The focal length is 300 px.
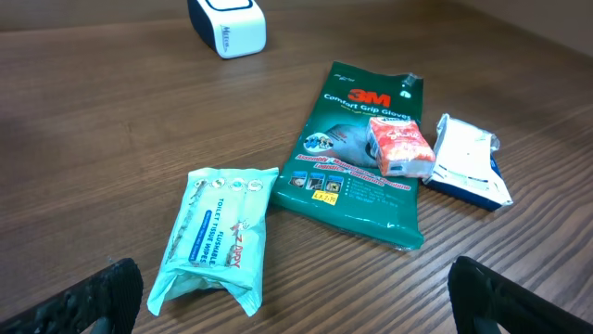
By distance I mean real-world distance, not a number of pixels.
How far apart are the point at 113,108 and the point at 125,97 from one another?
0.93 inches

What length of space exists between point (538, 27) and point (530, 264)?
0.772m

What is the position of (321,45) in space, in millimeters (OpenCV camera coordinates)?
(42, -221, 544)

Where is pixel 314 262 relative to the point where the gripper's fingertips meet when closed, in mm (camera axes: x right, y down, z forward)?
(15, 44, 152)

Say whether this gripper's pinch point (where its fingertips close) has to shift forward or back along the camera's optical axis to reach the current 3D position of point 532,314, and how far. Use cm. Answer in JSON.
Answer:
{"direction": "back", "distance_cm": 3.1}

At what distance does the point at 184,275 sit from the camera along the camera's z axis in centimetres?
19.1

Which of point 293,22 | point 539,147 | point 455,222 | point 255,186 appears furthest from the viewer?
point 293,22

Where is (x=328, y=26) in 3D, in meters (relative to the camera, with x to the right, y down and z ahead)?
(0.064, -0.291, 0.618)

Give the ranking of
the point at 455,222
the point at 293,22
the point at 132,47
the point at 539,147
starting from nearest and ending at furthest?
the point at 455,222 → the point at 539,147 → the point at 132,47 → the point at 293,22

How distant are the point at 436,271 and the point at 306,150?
164 mm

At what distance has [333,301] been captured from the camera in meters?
0.226

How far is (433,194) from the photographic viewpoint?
31.8 cm

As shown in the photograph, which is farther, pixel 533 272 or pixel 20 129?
pixel 20 129

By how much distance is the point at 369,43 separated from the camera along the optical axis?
58.4 centimetres

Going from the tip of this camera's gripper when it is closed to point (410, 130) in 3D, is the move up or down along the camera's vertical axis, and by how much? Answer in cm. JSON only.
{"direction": "up", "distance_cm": 7.3}

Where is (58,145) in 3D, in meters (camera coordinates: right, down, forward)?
(-0.242, -0.023, 0.301)

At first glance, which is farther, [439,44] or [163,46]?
[439,44]

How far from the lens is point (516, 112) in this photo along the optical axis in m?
0.462

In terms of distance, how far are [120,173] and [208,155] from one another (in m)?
0.083

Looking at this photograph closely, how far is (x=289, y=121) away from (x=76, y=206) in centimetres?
23.5

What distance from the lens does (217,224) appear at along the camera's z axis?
0.223 metres

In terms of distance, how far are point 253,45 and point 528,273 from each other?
45.0 centimetres

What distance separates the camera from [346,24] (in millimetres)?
636

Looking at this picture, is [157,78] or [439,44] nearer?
[157,78]

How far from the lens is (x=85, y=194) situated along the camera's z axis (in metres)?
0.264

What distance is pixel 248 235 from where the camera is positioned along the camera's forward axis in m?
0.220

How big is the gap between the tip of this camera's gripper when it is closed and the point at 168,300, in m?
0.160
